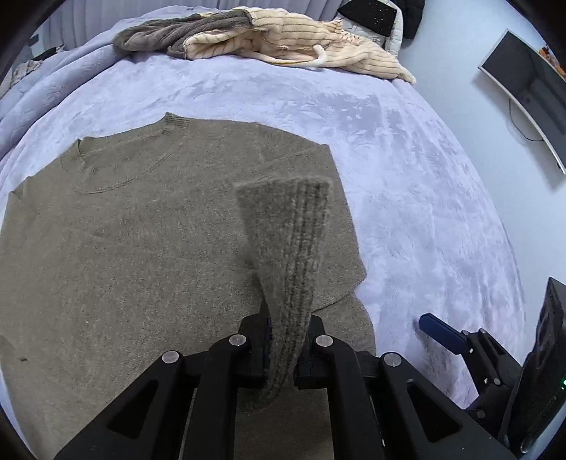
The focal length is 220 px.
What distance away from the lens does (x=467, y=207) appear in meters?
0.277

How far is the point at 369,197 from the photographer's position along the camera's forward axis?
0.765 feet

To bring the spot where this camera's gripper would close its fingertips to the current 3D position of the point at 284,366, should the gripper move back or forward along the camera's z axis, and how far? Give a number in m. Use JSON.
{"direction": "back", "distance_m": 0.062}

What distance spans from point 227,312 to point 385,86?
61.0 cm

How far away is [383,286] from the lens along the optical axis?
190 mm

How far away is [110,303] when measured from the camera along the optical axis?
0.116 meters

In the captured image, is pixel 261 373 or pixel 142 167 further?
pixel 142 167

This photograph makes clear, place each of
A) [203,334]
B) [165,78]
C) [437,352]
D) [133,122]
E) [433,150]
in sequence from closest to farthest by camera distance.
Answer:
[203,334], [437,352], [133,122], [165,78], [433,150]

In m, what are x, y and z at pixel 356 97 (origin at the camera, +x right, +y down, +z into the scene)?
(0.135, -0.271, 0.330)

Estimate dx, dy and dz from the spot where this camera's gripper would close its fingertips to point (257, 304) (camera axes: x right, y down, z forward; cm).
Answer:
(-1.8, 0.8, 1.6)

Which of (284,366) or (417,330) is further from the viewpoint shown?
(417,330)

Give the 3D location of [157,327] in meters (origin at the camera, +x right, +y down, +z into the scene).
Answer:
(-0.084, 0.056, 0.119)

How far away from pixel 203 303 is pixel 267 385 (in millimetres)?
87

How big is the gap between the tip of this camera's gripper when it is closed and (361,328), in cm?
7.2

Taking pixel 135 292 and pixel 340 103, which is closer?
pixel 135 292

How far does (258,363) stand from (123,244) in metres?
0.145

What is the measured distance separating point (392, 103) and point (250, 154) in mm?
376

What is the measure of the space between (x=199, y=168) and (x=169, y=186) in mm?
34

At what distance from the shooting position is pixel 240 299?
14.4cm

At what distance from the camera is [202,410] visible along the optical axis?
4.2 centimetres

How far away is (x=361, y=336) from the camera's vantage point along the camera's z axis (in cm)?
15.1

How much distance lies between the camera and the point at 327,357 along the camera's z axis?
0.234ft

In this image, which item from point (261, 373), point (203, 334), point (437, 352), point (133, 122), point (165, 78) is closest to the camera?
point (261, 373)

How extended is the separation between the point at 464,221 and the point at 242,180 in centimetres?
33.2

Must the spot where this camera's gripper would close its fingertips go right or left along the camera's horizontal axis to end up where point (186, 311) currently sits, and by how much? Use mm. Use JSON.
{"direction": "left", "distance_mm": 65}

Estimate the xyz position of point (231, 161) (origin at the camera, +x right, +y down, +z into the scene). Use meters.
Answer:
(-0.051, -0.077, 0.197)

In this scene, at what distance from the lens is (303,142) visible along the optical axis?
22.8 centimetres
